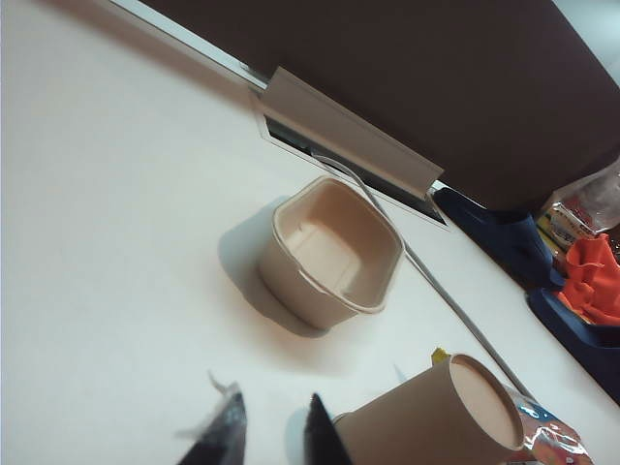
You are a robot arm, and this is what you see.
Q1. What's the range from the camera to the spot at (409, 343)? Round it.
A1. 42cm

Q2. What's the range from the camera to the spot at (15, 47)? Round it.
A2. 35cm

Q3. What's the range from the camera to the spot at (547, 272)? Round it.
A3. 76cm

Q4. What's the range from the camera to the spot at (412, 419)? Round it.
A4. 22cm

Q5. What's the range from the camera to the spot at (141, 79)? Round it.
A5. 45cm

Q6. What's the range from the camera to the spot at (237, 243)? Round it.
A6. 36cm

